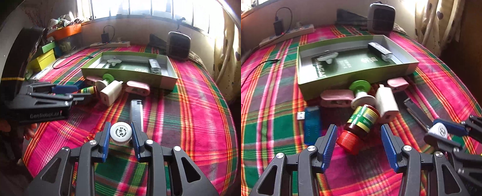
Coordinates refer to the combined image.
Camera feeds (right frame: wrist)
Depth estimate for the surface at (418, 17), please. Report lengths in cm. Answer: 44.5 cm.
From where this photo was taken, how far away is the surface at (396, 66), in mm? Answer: 189 mm.
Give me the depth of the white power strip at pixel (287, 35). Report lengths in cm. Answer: 31.7 cm.
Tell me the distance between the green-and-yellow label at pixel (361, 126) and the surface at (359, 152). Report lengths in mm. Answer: 38 mm.
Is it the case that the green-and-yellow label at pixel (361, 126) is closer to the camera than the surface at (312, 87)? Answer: Yes.
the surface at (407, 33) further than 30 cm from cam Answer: Yes.
